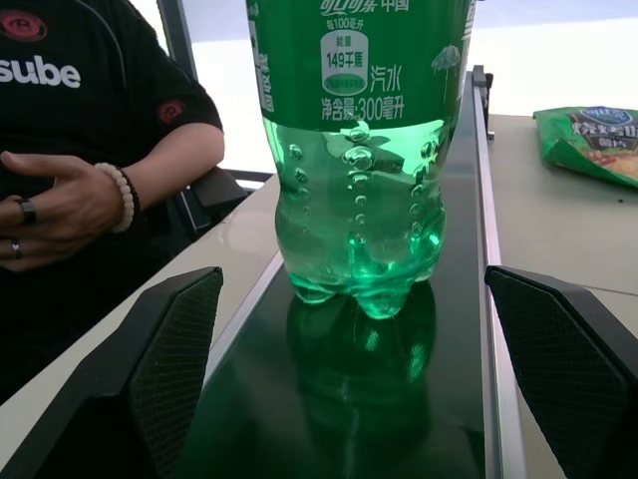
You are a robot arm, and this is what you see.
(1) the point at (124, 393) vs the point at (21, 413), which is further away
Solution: the point at (21, 413)
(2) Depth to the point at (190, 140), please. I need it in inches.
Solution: 23.1in
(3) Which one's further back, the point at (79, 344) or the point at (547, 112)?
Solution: the point at (547, 112)
